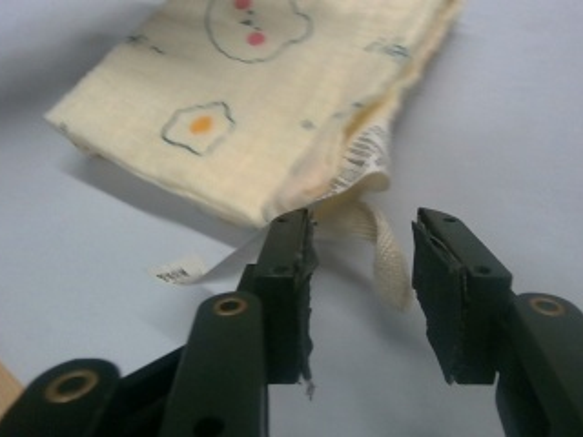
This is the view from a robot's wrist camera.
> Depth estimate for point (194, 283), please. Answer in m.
0.15 m
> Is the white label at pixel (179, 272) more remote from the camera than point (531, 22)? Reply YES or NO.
NO
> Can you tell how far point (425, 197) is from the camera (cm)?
15 cm
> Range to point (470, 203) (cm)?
14 cm
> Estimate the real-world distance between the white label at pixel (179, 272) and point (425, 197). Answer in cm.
10 cm
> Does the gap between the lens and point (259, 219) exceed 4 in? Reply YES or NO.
YES
